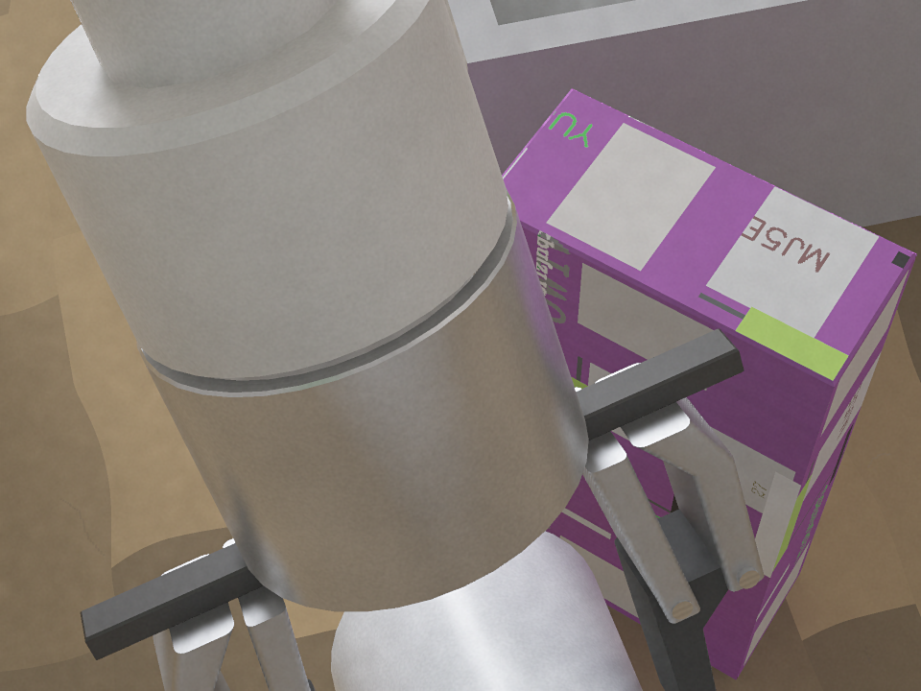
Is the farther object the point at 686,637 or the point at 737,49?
the point at 737,49

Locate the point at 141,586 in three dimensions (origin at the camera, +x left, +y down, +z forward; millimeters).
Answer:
(60, 46, 323)

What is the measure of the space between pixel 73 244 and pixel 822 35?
0.261 m

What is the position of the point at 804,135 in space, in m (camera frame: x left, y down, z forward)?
(-0.107, -0.065, 0.533)

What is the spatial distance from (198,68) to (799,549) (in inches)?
10.85

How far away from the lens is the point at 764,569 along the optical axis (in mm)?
436

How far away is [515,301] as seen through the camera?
0.285m

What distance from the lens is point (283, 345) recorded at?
0.867 ft

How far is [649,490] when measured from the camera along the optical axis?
440mm

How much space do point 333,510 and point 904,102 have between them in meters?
0.311

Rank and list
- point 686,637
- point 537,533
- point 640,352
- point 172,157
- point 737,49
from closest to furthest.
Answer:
point 172,157, point 537,533, point 686,637, point 640,352, point 737,49

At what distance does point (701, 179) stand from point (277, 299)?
0.505 ft

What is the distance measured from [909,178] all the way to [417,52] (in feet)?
1.140

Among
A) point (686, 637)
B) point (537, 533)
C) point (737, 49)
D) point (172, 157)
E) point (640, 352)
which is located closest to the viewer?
point (172, 157)

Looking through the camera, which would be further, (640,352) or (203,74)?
(640,352)

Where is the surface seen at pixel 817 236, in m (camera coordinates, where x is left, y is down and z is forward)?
(-0.079, -0.024, 0.377)

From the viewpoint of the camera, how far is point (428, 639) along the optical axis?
381 mm

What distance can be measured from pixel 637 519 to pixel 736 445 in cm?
7.6

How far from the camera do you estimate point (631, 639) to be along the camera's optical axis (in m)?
0.505

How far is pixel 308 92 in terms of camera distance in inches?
9.62

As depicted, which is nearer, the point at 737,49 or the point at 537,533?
the point at 537,533

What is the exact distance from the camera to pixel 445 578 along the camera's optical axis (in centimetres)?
29.3

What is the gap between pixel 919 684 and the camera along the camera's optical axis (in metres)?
0.496
